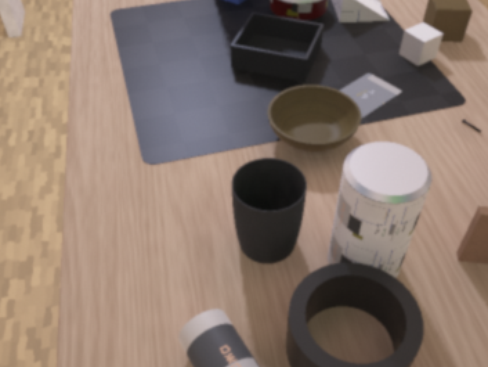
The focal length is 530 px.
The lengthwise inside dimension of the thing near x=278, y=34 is 93 millimeters.
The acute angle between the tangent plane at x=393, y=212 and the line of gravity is 0 degrees.
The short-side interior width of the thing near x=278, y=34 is 80 millimeters.
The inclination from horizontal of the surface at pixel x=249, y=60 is 90 degrees.
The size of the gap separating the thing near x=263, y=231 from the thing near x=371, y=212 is 27 millimeters.
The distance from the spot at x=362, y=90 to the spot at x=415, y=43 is 101 millimeters.
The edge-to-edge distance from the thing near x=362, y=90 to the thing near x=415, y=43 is 61 millimeters.
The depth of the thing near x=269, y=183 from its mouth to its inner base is 75 millimeters.
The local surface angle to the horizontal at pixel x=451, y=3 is 2 degrees.
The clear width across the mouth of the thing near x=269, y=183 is 62 millimeters.
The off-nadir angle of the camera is 45 degrees.
